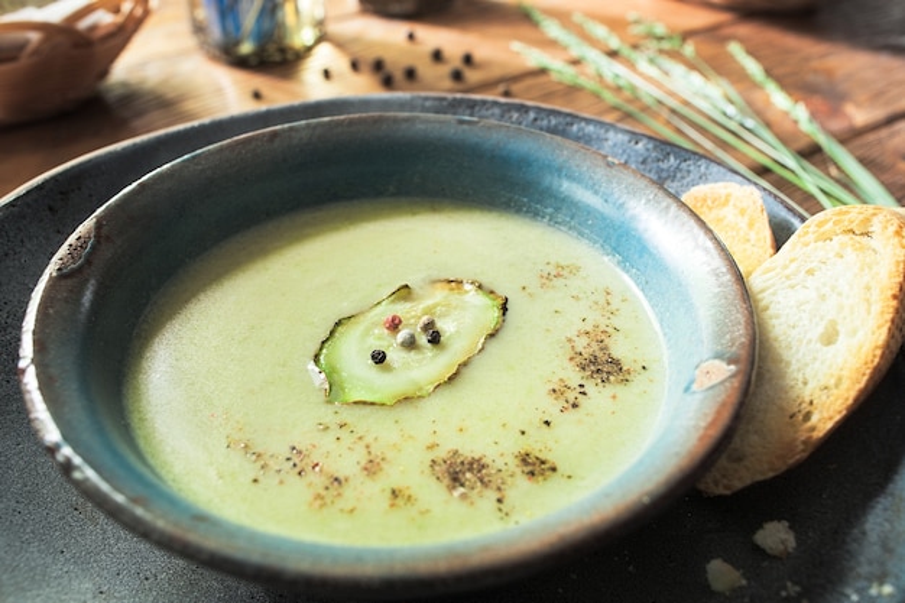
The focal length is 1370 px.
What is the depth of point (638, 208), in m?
0.427
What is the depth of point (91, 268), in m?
0.393
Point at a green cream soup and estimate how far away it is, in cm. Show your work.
Pixel: (408, 447)
Edge pixels: (126, 386), (664, 369)
Apparent span = sqrt((664 - 126)**2 + (386 - 369)**2) = 538 px
True span ~ 15.4 cm
Depth = focal length * true span / apparent span = 1370 * 15.4 / 538 = 39.2 cm
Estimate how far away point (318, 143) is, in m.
0.459
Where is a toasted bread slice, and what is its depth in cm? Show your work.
Pixel: (735, 220)
Edge pixels: (704, 184), (766, 258)
Apparent span = sqrt((766 - 704)**2 + (258 - 184)**2) = 97 px
True span ~ 3.0 cm
Depth = focal length * true span / apparent span = 1370 * 3.0 / 97 = 42.4 cm
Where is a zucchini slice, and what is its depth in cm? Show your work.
Pixel: (392, 346)
Edge pixels: (321, 381), (505, 297)
Apparent span = sqrt((505 - 321)**2 + (381 - 297)**2) = 202 px
True span ~ 6.0 cm
Depth = focal length * true span / apparent span = 1370 * 6.0 / 202 = 40.7 cm
